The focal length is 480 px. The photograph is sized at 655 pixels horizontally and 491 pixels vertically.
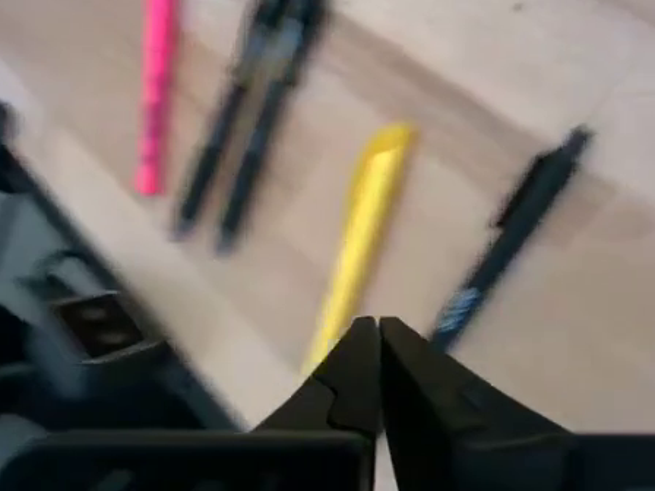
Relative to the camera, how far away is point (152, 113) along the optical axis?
0.244 metres

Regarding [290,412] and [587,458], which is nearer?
[587,458]

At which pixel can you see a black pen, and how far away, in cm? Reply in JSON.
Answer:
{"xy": [512, 228], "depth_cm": 16.2}

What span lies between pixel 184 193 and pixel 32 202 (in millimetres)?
148

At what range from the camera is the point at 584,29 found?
0.154 metres

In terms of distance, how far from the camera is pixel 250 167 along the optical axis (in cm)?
21.4

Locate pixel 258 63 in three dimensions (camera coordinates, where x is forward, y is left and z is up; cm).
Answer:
(20.8, 3.0, 7.9)

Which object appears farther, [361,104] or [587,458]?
[361,104]

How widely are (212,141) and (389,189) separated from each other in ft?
0.294

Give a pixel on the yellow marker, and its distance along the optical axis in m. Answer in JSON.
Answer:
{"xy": [357, 244], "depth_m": 0.186}

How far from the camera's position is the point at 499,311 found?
0.561 feet

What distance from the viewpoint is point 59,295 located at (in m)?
0.240

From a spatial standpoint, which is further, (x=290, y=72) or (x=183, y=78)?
(x=183, y=78)

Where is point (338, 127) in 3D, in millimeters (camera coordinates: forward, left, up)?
(200, -4, 49)

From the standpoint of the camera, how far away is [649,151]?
0.482ft

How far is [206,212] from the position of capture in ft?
0.778

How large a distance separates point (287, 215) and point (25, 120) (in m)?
0.215

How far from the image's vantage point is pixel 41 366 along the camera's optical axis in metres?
0.225

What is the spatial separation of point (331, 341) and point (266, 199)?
7.0cm
